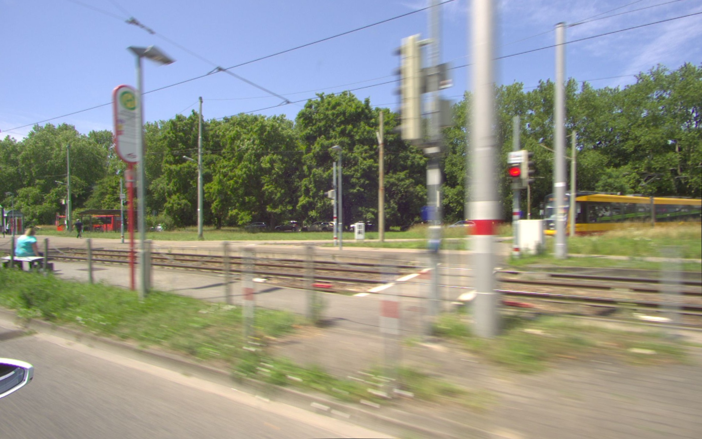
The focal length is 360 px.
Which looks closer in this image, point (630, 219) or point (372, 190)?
point (630, 219)

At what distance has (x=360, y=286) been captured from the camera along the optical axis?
8.57 metres

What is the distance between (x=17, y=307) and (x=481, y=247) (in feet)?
24.7

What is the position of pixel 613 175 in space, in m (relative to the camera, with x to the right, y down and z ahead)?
(39.68, -7.46, 54.38)

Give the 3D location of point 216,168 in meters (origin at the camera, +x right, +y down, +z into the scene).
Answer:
(-16.95, -6.99, 45.22)

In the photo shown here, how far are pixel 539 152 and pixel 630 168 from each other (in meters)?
16.6

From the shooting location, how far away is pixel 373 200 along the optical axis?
39707 mm

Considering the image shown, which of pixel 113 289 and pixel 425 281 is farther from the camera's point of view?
pixel 113 289

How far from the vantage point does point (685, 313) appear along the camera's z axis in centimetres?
595

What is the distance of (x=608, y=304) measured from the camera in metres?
6.47

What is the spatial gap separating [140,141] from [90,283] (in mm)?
3142

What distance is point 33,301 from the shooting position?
5998 mm

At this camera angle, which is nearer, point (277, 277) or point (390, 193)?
point (277, 277)

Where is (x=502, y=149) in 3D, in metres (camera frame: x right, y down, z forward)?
(23.34, -11.37, 55.63)

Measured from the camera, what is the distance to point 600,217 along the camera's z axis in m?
27.0

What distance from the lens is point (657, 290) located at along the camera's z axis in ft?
26.2

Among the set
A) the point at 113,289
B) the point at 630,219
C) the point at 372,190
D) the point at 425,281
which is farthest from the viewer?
the point at 372,190

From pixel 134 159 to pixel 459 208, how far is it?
184 feet

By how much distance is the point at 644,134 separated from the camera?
52.2 meters

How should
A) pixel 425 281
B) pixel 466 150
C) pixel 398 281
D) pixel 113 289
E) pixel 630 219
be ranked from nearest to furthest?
pixel 425 281 < pixel 113 289 < pixel 398 281 < pixel 630 219 < pixel 466 150

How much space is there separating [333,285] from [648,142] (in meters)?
66.3

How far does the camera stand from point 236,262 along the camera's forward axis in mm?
13313

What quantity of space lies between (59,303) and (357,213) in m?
34.6
